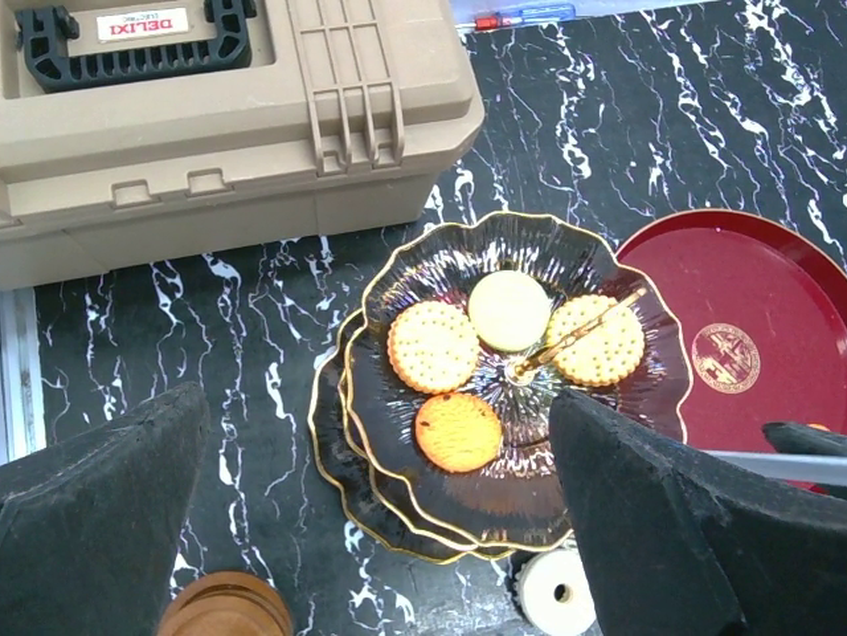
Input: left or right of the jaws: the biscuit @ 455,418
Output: Right.
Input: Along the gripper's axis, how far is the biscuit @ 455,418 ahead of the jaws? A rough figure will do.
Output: 7 centimeters.
